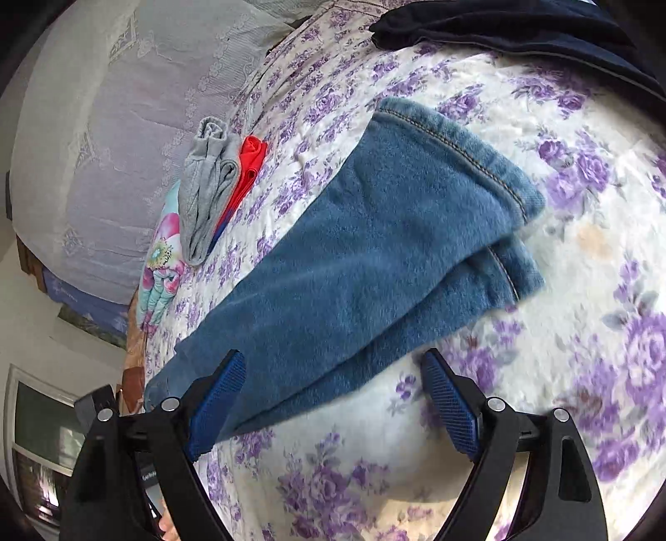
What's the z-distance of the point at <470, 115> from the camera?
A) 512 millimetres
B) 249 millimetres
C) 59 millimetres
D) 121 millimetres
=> D
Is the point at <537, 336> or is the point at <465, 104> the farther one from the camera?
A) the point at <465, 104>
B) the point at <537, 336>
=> A
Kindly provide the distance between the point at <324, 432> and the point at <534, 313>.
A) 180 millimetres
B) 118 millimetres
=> B
